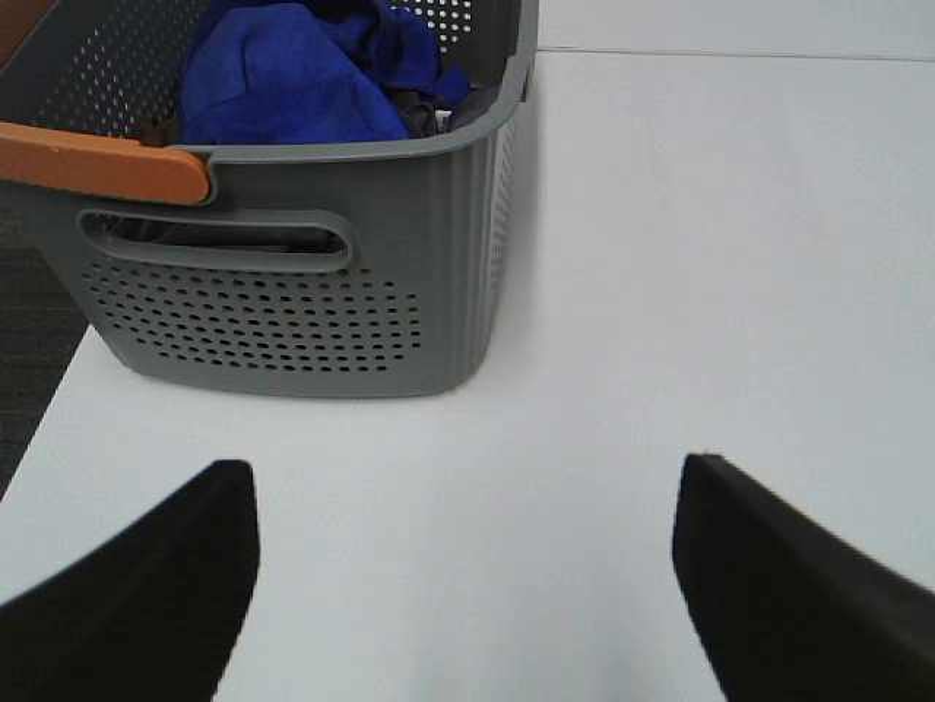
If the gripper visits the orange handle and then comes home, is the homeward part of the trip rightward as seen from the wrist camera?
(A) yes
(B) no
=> A
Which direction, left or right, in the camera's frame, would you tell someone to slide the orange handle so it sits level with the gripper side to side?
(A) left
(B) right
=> B
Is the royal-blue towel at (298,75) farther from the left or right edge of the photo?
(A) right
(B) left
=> A
